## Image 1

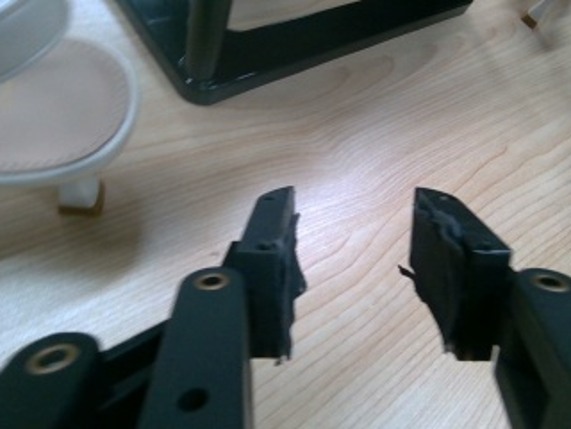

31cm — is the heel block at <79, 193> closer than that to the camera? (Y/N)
Y
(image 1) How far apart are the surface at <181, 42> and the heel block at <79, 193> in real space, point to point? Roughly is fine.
about 9cm
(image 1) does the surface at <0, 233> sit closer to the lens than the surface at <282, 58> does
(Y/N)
Y
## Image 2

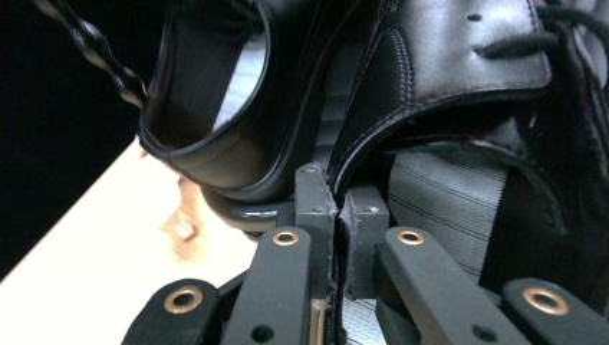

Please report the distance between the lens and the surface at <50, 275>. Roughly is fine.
about 38cm
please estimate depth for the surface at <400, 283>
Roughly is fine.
about 6cm
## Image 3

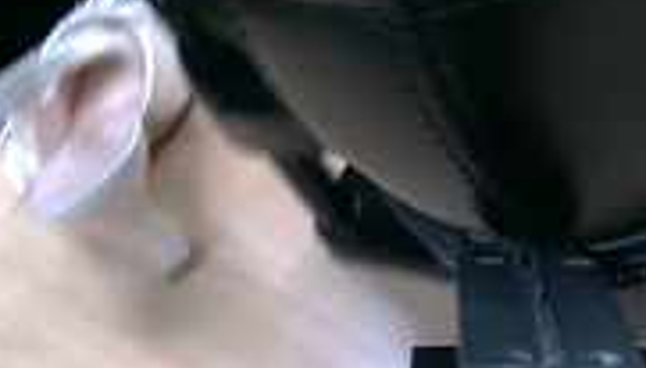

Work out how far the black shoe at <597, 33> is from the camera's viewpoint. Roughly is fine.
about 7cm
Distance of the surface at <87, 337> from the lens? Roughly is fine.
about 35cm
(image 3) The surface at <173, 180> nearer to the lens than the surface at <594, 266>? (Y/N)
N
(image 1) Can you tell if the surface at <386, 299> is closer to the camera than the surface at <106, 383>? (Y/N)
N
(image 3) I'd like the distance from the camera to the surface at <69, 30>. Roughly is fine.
about 36cm
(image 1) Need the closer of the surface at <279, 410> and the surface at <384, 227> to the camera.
the surface at <279, 410>
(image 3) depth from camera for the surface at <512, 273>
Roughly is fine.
about 9cm
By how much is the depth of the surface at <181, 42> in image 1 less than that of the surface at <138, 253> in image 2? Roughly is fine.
17cm
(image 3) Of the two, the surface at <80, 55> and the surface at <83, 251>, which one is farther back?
the surface at <83, 251>
